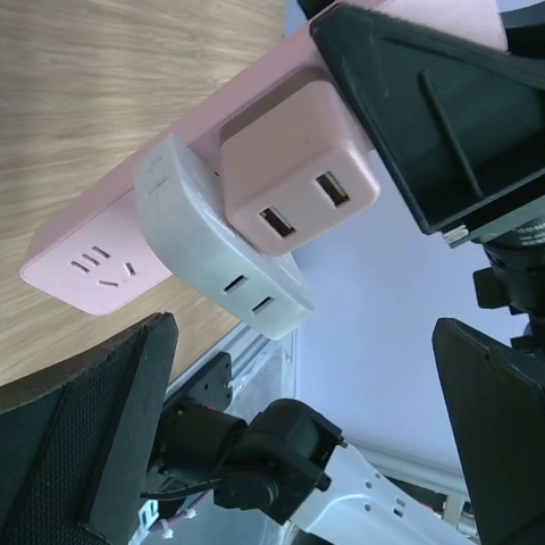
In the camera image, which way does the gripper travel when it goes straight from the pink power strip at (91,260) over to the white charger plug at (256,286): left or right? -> right
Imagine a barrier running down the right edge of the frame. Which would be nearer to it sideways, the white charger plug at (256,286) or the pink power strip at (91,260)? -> the white charger plug
